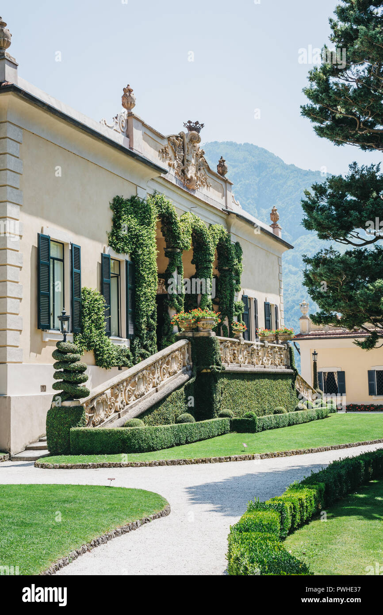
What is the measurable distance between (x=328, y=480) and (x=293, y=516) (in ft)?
6.22

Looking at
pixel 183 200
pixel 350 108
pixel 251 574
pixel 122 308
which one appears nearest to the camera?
pixel 251 574

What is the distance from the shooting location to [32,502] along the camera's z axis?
8.58 metres

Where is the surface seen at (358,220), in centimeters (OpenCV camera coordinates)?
(338, -176, 1278)

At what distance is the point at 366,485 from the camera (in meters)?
11.6

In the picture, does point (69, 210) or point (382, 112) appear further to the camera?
point (69, 210)

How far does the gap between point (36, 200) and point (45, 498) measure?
1030cm

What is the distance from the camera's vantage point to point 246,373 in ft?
73.4

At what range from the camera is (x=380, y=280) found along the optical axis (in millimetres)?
12141

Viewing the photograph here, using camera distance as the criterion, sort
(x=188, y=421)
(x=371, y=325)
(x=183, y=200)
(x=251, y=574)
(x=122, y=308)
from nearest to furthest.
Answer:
(x=251, y=574), (x=188, y=421), (x=122, y=308), (x=183, y=200), (x=371, y=325)

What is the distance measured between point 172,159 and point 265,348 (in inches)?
333

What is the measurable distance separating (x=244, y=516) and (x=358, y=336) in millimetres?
35413

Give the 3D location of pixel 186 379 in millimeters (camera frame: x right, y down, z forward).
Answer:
(-152, 2149, 18906)

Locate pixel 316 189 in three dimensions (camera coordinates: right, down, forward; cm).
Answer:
(270, -254, 1362)

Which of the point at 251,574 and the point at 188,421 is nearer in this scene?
the point at 251,574

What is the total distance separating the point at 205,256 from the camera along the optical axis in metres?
27.5

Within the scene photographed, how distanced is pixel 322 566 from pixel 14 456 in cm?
1055

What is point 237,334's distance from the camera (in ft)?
82.2

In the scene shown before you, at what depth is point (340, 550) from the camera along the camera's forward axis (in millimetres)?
6938

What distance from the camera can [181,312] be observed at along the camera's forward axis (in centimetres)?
2323

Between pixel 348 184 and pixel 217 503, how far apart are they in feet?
23.8

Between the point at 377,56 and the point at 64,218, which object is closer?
the point at 377,56

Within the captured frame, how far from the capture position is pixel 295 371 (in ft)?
89.7
